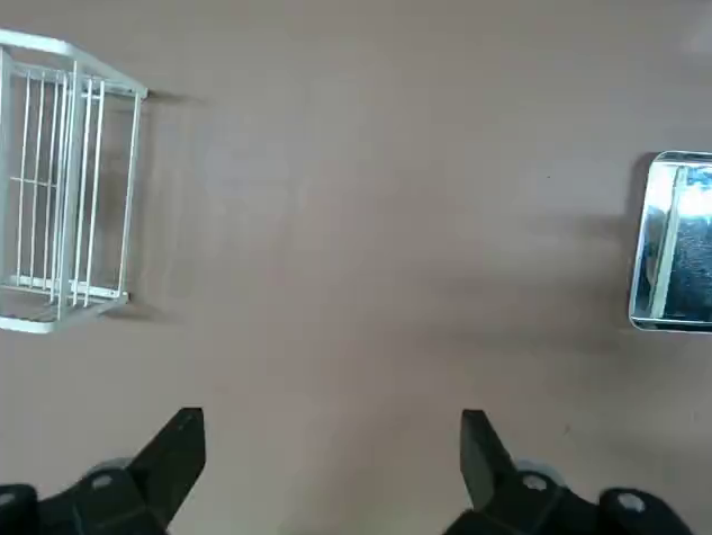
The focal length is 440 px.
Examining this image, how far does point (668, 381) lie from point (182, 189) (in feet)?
2.635

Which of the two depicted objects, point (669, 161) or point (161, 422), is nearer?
point (669, 161)

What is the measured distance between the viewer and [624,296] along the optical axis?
2.164 feet

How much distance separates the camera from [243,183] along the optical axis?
2.109ft

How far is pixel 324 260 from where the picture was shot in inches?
25.81

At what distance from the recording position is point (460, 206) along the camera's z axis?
0.646m

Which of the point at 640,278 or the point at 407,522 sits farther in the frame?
the point at 407,522

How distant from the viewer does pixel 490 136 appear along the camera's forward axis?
0.634 m

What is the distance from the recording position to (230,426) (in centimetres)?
68.7

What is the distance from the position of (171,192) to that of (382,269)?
0.333 m

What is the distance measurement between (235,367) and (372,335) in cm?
21.9

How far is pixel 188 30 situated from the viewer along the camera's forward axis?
0.618 meters

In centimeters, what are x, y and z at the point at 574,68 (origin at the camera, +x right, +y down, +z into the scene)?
(31.2, -28.5, 62.2)

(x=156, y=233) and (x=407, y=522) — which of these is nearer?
(x=156, y=233)

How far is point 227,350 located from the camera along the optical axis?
67.3cm

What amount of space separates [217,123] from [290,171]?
125 mm

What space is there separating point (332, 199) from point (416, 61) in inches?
9.04

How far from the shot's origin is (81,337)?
2.203ft

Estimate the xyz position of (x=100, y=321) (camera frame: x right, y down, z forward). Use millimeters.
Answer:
(-393, 83, 668)

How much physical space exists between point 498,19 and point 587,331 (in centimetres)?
47.7

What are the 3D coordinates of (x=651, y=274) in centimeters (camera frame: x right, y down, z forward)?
(44.4, 1.0, 64.6)
